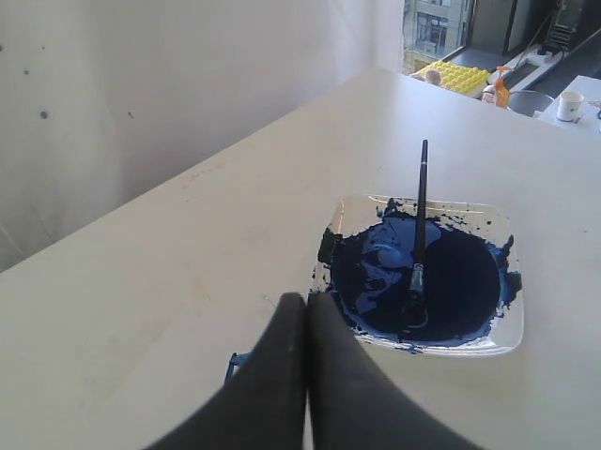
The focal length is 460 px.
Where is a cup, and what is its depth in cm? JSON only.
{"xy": [570, 105], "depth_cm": 162.1}
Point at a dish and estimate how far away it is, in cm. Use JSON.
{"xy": [507, 323], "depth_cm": 49.4}
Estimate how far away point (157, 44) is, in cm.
73.2
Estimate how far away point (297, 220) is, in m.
0.67
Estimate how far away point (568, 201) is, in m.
0.64
